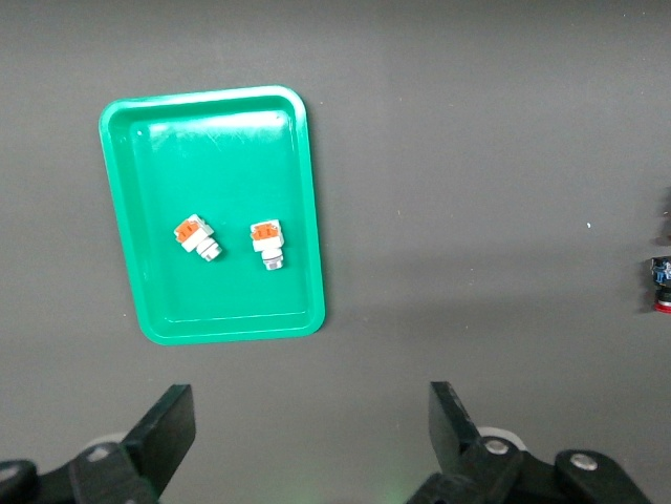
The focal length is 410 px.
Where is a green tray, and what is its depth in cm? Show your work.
Pixel: (222, 156)
Edges: (200, 92), (223, 342)
Span in pixels = √((223 − 200)² + (342 − 92)²) = 251 px
Physical span ≈ 33.6 cm
Depth = focal length × physical span / span in pixels = 410 × 33.6 / 251 = 54.9 cm
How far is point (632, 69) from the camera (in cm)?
51.0
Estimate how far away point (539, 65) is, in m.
0.512
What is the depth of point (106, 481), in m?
0.095
